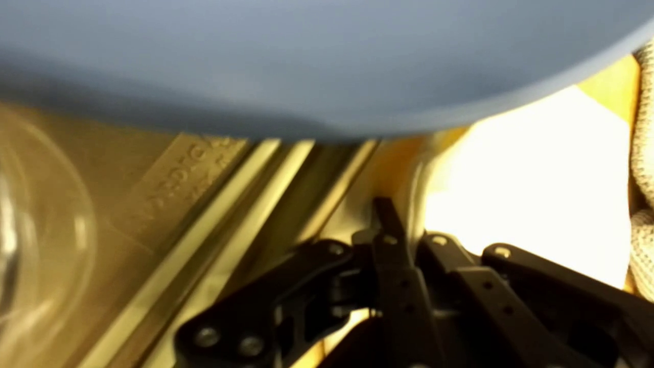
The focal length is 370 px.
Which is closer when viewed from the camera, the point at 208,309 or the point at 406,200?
the point at 208,309

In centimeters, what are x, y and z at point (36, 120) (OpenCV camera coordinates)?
(-9.1, -2.0, 11.8)

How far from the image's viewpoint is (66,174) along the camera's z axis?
0.398ft

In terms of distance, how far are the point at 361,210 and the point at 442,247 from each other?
0.043 metres

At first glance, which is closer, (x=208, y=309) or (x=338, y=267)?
(x=208, y=309)

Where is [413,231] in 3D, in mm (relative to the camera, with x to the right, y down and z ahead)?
(32, 18, 138)

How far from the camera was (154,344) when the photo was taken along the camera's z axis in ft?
0.405

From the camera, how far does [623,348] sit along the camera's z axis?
0.092 meters

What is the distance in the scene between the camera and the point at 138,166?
5.15 inches

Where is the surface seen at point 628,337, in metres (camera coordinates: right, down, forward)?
(0.073, 0.037, 0.091)

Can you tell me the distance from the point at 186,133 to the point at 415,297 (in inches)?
3.87

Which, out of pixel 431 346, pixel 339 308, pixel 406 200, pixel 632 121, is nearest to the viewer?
pixel 431 346

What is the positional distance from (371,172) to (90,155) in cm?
10.4

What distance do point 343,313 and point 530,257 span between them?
62mm

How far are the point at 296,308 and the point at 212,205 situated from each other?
5.9 cm

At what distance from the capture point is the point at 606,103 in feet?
1.003

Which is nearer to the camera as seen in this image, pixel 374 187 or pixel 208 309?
pixel 208 309

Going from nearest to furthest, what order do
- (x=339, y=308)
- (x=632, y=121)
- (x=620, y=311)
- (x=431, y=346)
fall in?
(x=431, y=346)
(x=620, y=311)
(x=339, y=308)
(x=632, y=121)

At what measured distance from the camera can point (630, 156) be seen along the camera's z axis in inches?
13.03

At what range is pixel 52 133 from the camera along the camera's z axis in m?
0.120

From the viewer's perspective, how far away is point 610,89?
313 mm

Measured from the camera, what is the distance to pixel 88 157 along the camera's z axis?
0.124 m
